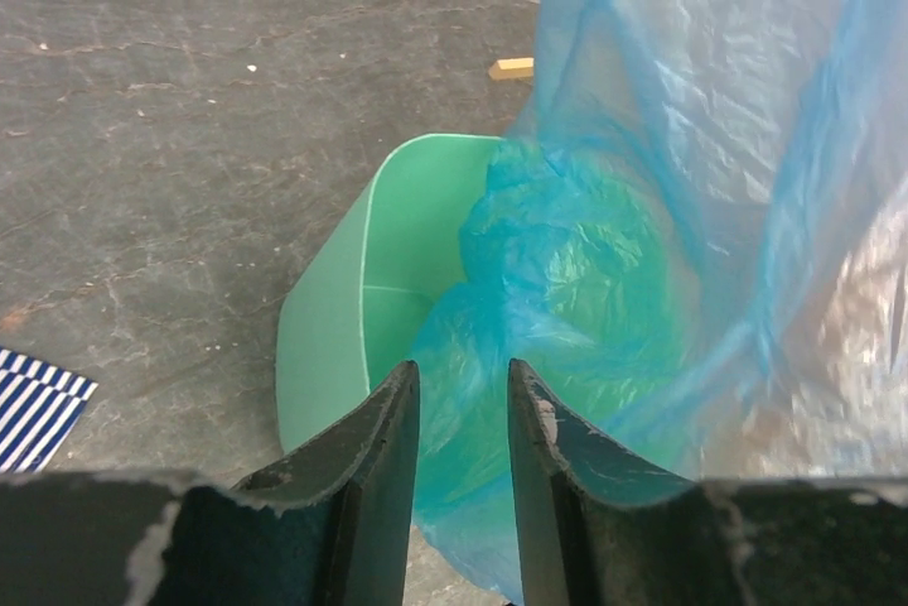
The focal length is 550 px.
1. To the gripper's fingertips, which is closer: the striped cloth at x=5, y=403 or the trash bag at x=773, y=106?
The trash bag.
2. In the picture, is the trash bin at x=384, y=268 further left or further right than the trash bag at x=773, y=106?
Left.
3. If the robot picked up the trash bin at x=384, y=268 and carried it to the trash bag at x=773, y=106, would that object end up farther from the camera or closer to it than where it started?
Closer.
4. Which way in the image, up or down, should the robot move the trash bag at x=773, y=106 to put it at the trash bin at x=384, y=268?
Down.
